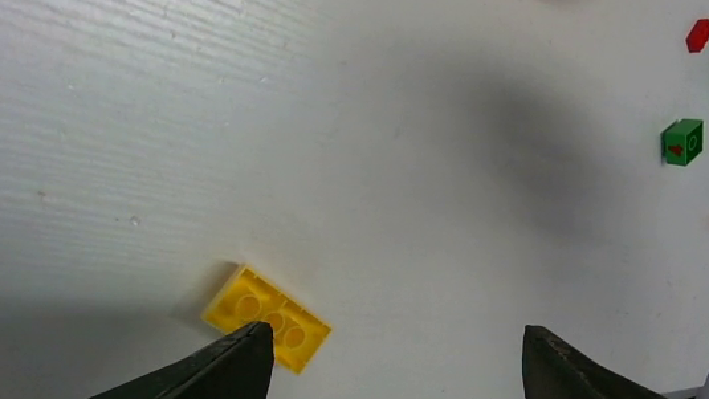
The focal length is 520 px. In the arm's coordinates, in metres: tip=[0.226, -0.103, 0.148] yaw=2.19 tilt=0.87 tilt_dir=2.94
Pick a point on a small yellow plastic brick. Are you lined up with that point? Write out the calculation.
Small yellow plastic brick: at (248, 297)
Where the gripper would land if lowered straight down: (216, 238)
Gap right in the picture ≈ 0.004 m
Gap up in the picture ≈ -0.025 m
Picture right, in the arm's axes = (cos(yaw), sin(yaw)) = (cos(2.19), sin(2.19)) = (-0.580, 0.814)
Picture up, in the arm's axes = (-sin(yaw), cos(yaw)) = (-0.814, -0.580)
Move = gap right × picture right + gap up × picture up = 0.004 × (-0.580, 0.814) + (-0.025) × (-0.814, -0.580) = (0.018, 0.018) m
New position = tip + move = (0.226, -0.103) + (0.018, 0.018) = (0.244, -0.085) m
Distance to move = √(0.018² + 0.018²) = 0.025 m
Lined up (within 0.02 m)? 0.025 ≥ 0.02, so no
